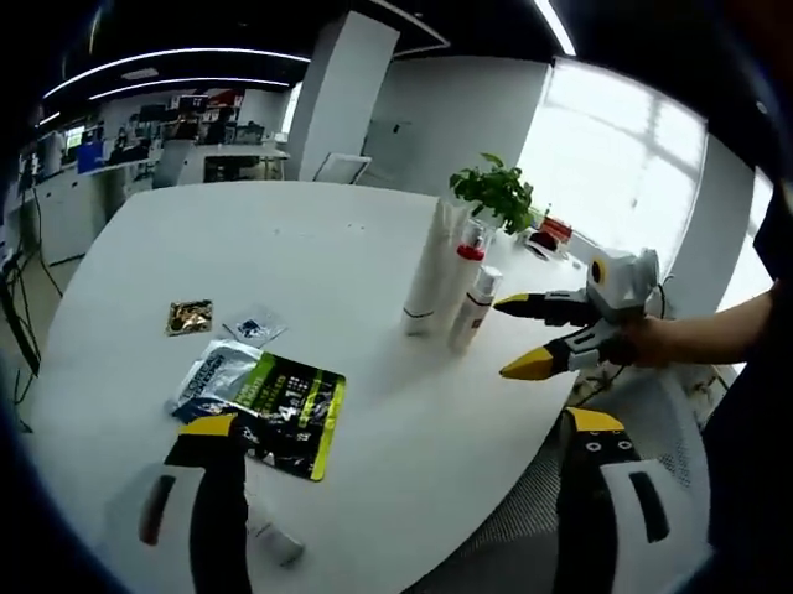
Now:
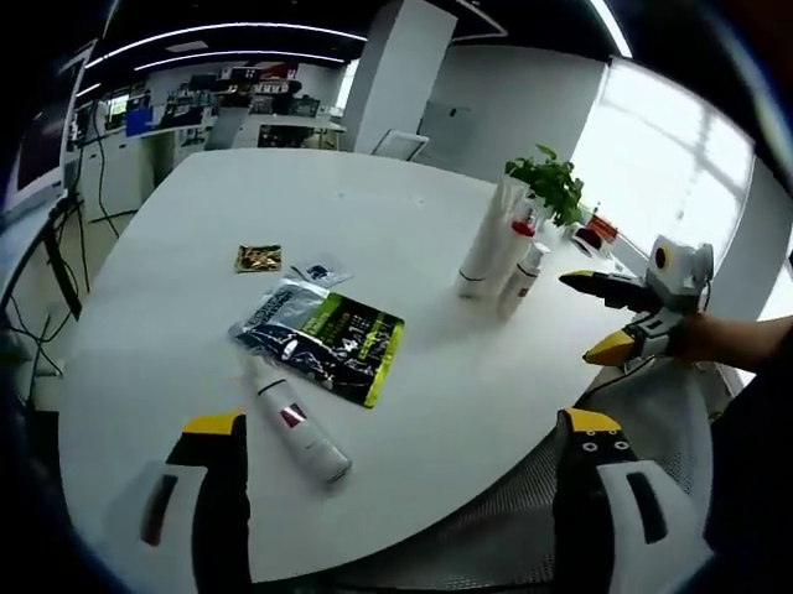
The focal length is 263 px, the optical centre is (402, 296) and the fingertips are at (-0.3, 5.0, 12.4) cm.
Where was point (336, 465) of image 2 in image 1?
[288, 551]
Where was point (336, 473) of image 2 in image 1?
[289, 557]
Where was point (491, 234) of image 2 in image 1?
[435, 262]
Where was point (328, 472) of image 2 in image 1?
[281, 557]
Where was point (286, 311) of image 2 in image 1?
[219, 379]
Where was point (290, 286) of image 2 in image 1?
[221, 349]
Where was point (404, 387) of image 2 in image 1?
[354, 451]
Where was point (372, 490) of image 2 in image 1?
[333, 567]
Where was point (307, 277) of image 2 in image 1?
[239, 336]
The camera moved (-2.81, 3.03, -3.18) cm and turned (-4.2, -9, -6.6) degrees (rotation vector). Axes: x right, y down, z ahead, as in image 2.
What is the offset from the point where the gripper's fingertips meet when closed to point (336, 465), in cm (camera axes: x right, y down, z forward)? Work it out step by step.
Match in image 1: (288, 551)
Lens distortion: too large to triangulate
Depth ≈ 14.5 cm
Right of the camera ≈ -4.4 cm
Down from the camera ≈ 11.4 cm
From the fingertips = (right, down, depth) − fingertips = (-4.4, 11.4, 14.5) − (-0.3, 5.0, 12.4) = (-4.1, 6.4, 2.1) cm
Between the fingers? no
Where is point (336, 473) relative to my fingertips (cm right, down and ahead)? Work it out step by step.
Match in image 1: (289, 557)
Lens distortion: too large to triangulate
Depth ≈ 14.1 cm
Right of the camera ≈ -4.4 cm
Down from the camera ≈ 11.8 cm
From the fingertips = (right, down, depth) − fingertips = (-4.4, 11.8, 14.1) − (-0.3, 5.0, 12.4) = (-4.1, 6.8, 1.7) cm
Between the fingers? no
